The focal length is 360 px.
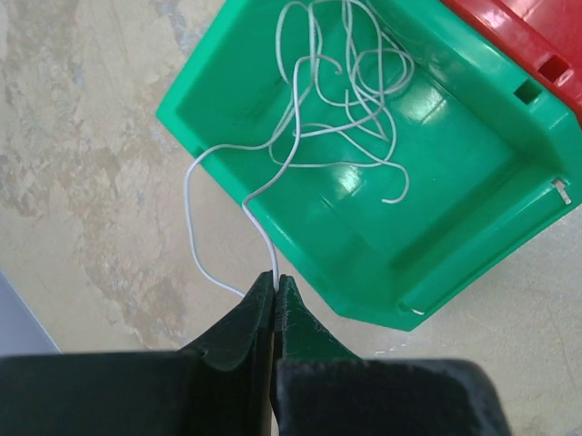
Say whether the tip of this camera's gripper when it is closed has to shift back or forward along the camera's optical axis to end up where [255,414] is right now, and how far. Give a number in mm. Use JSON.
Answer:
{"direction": "back", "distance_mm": 85}

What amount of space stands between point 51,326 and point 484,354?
0.415m

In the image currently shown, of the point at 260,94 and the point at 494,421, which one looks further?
the point at 260,94

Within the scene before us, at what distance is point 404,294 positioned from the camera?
7.41 inches

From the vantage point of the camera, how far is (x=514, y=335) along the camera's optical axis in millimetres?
210

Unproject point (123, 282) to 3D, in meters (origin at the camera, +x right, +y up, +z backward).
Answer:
(-0.160, -0.057, -0.326)

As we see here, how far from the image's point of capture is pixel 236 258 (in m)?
0.274

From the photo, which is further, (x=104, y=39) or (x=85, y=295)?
(x=85, y=295)

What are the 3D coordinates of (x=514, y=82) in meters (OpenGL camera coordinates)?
(0.077, 0.049, -0.124)

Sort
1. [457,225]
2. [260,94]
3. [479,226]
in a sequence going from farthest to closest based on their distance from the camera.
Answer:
[260,94], [457,225], [479,226]

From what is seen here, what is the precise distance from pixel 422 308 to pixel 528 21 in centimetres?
15.9

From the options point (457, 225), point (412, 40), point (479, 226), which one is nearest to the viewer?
point (412, 40)

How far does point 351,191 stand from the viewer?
22.8 centimetres

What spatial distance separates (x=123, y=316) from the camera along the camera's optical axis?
33.3 cm

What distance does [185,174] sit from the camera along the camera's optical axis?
0.279 m

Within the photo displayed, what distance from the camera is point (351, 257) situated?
0.651 ft

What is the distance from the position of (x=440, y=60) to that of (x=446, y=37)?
19 mm

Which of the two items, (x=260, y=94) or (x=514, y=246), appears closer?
(x=514, y=246)

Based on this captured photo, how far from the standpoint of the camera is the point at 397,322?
0.189 meters

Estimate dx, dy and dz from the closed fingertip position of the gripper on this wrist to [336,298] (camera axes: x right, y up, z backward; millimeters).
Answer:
(26, -11, -16)

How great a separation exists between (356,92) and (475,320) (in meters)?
0.158

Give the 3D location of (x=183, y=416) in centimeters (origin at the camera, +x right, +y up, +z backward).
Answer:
(-1.2, -2.1, -3.7)

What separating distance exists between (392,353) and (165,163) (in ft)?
0.735

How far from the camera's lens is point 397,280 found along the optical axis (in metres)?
0.208

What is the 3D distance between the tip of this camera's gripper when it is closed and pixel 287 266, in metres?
0.112

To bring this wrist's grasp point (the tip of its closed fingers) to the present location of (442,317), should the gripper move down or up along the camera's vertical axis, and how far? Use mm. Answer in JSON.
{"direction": "down", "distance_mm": 37}

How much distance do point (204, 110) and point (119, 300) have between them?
0.228 meters
